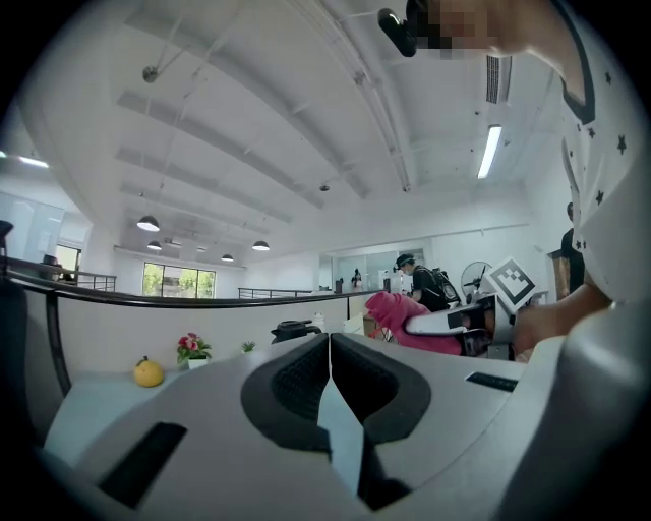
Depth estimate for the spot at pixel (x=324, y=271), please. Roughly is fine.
Along the camera's viewing axis, the spot at pixel (x=324, y=271) is 578 cm out.

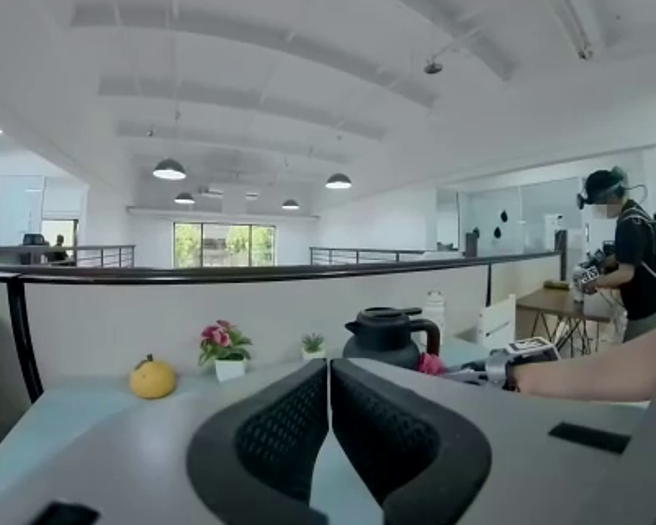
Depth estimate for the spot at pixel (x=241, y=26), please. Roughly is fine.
Along the camera's viewing axis, the spot at pixel (x=241, y=26) is 213 cm out.

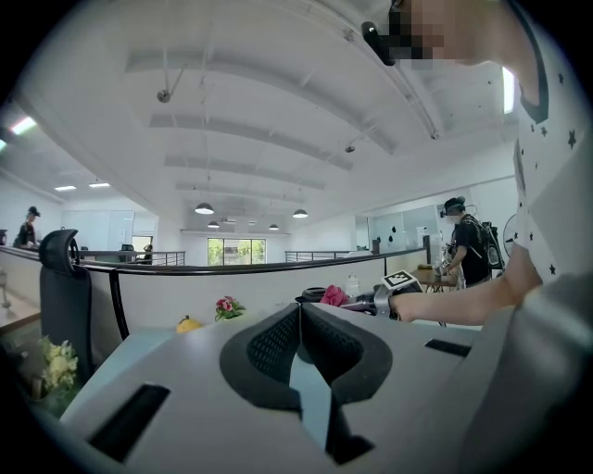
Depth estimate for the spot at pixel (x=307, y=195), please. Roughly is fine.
Along the camera's viewing axis, the spot at pixel (x=307, y=195) is 587 cm out.

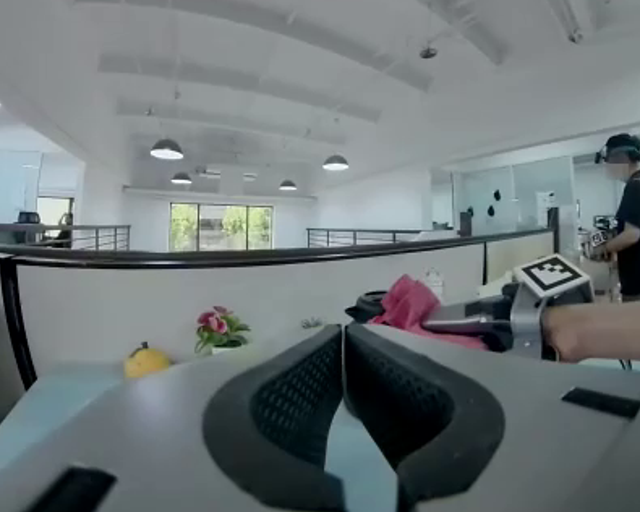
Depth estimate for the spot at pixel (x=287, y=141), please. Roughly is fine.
Along the camera's viewing axis, the spot at pixel (x=287, y=141) is 541 cm out.

